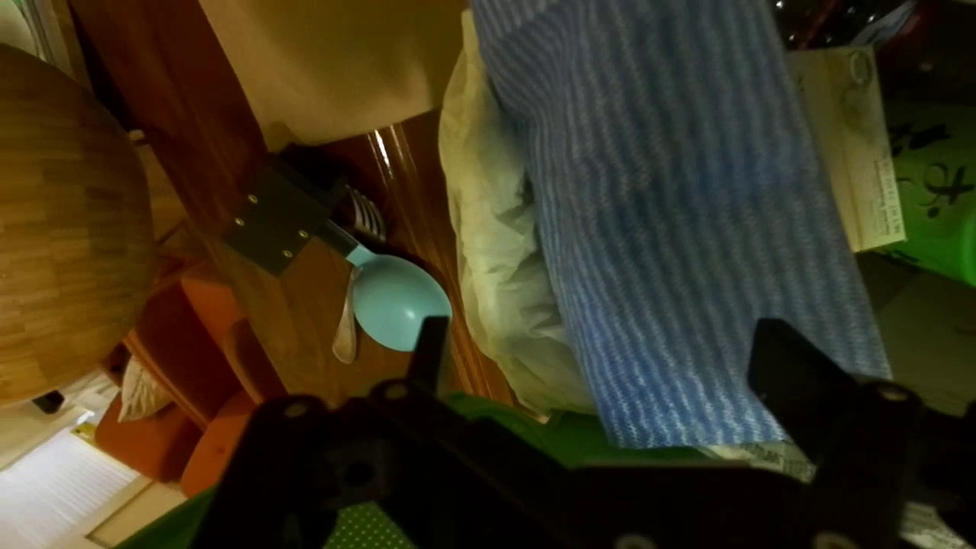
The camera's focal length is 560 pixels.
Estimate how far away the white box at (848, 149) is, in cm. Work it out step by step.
Real span ≈ 7.9 cm
Opposite edges: (830, 48), (866, 250)
Span in pixels = √((866 - 830)² + (250 - 48)²) = 205 px
Depth = focal length × real span / span in pixels = 560 × 7.9 / 205 = 21.6 cm
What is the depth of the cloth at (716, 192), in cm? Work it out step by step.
Real span ≈ 9.6 cm
Opposite edges: (542, 246), (817, 161)
Span in pixels = √((817 - 542)² + (246 - 161)²) = 288 px
Depth = focal length × real span / span in pixels = 560 × 9.6 / 288 = 18.7 cm
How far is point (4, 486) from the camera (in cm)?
162.7
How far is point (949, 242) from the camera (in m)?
0.21
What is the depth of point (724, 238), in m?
0.17
